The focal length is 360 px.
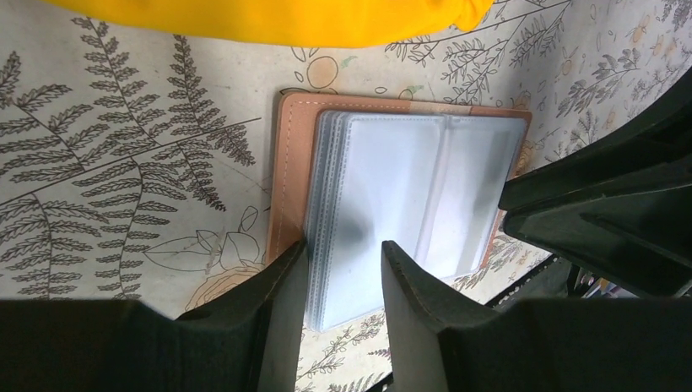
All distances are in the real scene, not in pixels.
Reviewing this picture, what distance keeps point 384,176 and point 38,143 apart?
11.1 centimetres

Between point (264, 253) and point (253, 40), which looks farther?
point (264, 253)

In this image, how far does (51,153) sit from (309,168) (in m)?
0.08

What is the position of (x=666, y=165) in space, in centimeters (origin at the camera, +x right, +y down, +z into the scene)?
(13.7, -1.3, 15.2)

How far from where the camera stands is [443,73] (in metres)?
0.16

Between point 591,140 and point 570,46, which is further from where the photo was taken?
point 591,140

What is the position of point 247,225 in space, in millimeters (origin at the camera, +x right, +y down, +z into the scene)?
(-37, 11, 137)

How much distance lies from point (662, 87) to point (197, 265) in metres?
0.41

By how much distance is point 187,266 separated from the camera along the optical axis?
5.10 inches

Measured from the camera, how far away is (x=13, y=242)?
99 mm

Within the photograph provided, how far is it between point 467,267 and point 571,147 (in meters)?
0.13

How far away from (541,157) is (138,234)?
0.784 ft

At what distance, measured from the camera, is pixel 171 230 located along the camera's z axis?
121 mm

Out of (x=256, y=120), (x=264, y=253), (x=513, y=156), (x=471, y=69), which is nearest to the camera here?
(x=256, y=120)

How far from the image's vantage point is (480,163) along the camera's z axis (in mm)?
188

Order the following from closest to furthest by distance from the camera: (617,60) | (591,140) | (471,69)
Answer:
(471,69), (617,60), (591,140)

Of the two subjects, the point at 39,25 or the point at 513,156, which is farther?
the point at 513,156

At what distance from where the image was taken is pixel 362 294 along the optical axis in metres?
0.17

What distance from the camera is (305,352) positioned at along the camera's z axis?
0.599ft

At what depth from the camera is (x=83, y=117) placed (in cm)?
9.7

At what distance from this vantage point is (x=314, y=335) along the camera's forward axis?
0.18m

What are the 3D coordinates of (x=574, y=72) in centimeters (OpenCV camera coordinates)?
(14.5, -7.8, 22.6)

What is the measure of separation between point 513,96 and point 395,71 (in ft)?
0.29
